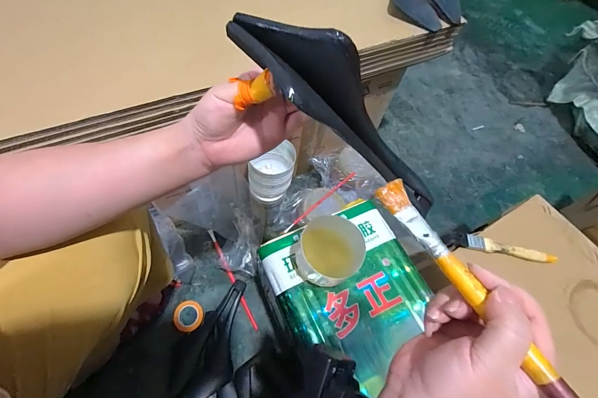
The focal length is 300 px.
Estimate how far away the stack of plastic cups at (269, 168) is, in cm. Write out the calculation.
Opposite edges: (274, 148), (274, 203)
Physical size ≈ 11.7 cm
Apparent size = 203 - 148 = 55 px
Depth = focal length * physical size / apparent size = 300 * 11.7 / 55 = 63.8 cm
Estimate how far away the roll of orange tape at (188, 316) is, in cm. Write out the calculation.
Opposite edges: (188, 300), (188, 332)
Physical size ≈ 7.2 cm
Apparent size = 332 - 300 = 32 px
Depth = focal length * physical size / apparent size = 300 * 7.2 / 32 = 67.5 cm
